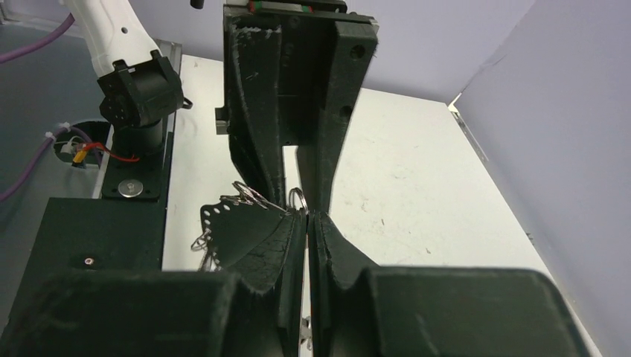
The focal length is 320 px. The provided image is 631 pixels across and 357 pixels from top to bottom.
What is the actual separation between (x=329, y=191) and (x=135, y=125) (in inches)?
12.49

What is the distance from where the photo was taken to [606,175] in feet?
1.949

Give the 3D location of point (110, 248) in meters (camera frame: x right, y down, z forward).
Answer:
(-0.242, 0.084, 0.382)

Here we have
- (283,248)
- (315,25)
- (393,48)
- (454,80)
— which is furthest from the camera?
(454,80)

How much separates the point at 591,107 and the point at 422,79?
37.0 cm

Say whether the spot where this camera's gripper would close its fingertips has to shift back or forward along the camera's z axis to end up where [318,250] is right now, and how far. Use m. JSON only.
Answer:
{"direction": "back", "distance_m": 0.050}

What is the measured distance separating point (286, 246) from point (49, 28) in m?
0.723

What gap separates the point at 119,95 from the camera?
0.373 meters

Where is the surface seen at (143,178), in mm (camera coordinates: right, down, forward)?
(-237, 1, 451)

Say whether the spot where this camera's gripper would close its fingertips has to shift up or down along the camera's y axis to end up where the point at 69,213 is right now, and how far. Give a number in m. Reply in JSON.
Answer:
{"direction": "down", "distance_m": 0.025}

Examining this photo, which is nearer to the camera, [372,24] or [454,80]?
[372,24]

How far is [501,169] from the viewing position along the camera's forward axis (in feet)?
2.640

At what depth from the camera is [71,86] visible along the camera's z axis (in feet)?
1.676

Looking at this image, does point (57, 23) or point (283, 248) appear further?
point (57, 23)

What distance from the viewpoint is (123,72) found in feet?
1.171

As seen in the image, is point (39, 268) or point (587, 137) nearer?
point (39, 268)

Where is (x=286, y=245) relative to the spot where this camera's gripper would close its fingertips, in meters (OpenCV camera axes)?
(-0.005, 0.002, -0.050)

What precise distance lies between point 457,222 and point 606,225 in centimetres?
26.6

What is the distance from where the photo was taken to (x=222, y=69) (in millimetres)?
675

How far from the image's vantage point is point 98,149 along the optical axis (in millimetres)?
454

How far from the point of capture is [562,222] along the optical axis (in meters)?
0.665

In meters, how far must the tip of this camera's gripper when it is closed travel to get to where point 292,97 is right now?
0.069

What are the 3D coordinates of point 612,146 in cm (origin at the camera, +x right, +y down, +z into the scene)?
(55.2, -5.8, 58.8)

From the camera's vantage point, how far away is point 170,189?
1.524 ft

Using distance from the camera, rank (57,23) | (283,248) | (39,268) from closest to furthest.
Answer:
(283,248) → (39,268) → (57,23)

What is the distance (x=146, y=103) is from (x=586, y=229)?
0.792 metres

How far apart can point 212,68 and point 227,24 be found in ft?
1.877
